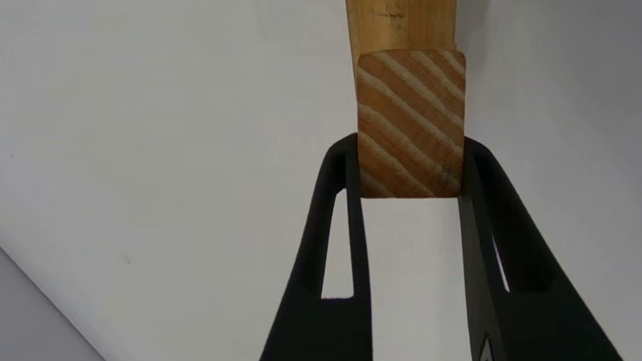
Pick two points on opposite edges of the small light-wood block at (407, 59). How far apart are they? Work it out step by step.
Actual size ≈ 2.5 cm
Edge pixels: (352, 60), (464, 58)
Size in the image = √((464 - 352)² + (60 - 58)²) = 112 px
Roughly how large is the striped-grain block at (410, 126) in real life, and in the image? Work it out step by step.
Actual size ≈ 3.4 cm
Edge pixels: (410, 49), (410, 197)
Size in the image = 197 - 49 = 148 px
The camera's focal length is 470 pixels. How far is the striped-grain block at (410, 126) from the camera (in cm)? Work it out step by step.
Depth = focal length × actual size / size in the image = 470 × 3.4 / 148 = 10.8 cm
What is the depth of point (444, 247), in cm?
25.3
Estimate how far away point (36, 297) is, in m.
0.479
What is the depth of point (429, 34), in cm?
12.8
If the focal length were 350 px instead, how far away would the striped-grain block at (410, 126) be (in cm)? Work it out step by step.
Depth = focal length × actual size / size in the image = 350 × 3.4 / 148 = 8.0 cm
